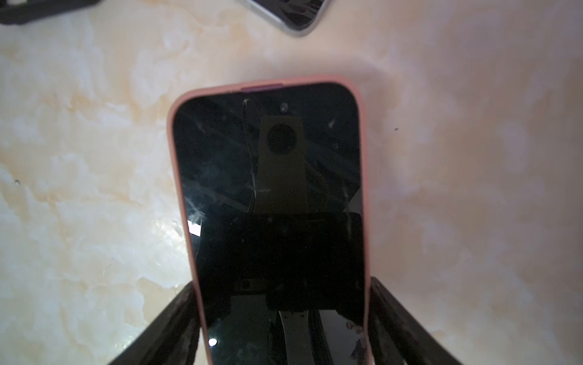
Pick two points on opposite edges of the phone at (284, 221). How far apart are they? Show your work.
Physical size ≈ 7.2 cm
Opposite edges: (183, 224), (367, 219)
Size in pixels = √((367 − 183)² + (224 − 219)²) = 184 px
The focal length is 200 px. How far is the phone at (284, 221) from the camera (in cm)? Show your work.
Distance from the camera = focal length × physical size / size in pixels = 200 × 7.2 / 184 = 7.8 cm
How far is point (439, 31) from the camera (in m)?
0.106
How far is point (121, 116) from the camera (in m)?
0.121
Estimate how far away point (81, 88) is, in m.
0.122
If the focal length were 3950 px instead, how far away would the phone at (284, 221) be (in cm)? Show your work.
Distance from the camera = focal length × physical size / size in pixels = 3950 × 7.2 / 184 = 154.6 cm
